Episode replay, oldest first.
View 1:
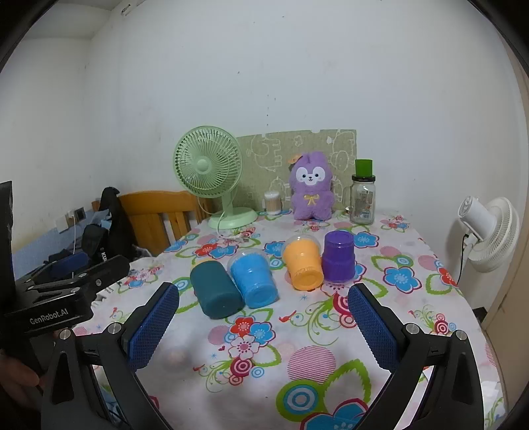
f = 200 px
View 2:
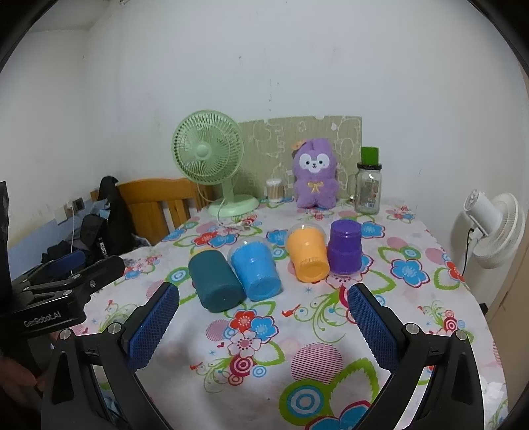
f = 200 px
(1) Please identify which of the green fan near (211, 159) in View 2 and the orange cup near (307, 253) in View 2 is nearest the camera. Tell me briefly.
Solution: Going with the orange cup.
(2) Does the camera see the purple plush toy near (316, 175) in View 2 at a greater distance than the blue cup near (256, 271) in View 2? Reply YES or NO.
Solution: YES.
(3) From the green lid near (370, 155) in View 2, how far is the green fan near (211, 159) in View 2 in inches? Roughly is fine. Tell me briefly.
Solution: About 17 in apart.
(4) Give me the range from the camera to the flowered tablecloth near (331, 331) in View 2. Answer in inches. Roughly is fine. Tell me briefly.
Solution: The flowered tablecloth near (331, 331) in View 2 sits about 9 in away.
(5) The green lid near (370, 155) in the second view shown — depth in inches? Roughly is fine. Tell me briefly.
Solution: Depth: 18 in.
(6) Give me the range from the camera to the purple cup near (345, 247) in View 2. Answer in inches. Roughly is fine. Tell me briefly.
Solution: About 12 in.
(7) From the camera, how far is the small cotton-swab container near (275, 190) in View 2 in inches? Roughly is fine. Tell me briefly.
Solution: Roughly 27 in.
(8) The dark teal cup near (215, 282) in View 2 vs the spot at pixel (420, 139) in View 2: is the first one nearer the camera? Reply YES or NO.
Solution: YES.
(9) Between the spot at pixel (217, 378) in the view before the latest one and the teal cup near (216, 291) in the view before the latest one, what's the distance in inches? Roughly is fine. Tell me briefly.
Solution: Somewhere around 5 in.
